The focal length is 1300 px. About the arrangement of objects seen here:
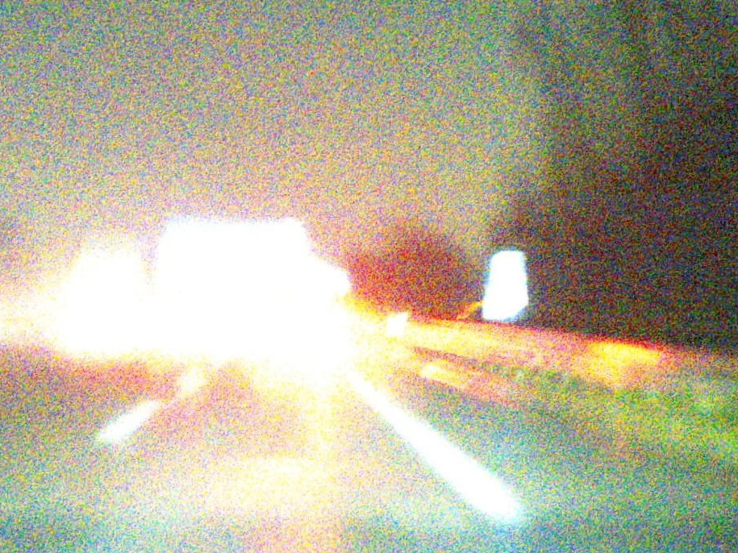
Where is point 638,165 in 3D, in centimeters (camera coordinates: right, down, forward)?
(618, -243, 3031)

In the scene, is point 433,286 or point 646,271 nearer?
point 646,271

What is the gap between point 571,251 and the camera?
129 ft

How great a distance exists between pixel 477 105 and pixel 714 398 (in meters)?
22.2

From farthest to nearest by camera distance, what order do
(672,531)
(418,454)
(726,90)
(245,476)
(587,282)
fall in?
1. (587,282)
2. (726,90)
3. (418,454)
4. (245,476)
5. (672,531)

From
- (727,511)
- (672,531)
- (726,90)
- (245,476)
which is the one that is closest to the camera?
(672,531)

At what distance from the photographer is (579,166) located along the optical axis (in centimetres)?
3896

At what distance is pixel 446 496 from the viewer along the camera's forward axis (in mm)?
10752

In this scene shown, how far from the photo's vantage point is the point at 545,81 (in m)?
39.0

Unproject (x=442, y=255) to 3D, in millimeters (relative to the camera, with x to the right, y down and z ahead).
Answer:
(2218, -607, 39543)

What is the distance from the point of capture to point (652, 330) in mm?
30157

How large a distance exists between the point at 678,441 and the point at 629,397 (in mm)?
3938

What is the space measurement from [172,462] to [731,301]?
54.5ft

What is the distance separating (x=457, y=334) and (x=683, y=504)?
29.1 metres

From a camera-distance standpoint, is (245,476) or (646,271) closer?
(245,476)

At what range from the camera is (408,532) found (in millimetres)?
9256

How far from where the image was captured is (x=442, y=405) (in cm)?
3927

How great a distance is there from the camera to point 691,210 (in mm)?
29721

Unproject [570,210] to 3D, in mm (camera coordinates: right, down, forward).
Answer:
(5987, -1849, 39076)

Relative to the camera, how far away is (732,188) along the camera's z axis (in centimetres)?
2509

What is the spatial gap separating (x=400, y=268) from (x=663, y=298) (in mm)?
11708

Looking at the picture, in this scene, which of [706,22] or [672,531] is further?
[706,22]

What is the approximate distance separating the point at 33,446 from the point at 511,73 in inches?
1070
